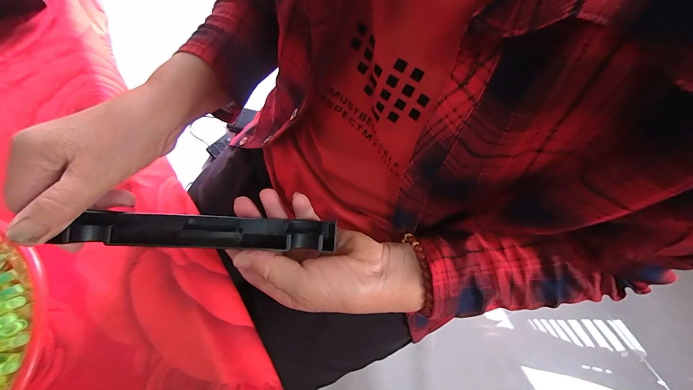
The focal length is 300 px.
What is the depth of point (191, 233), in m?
0.23
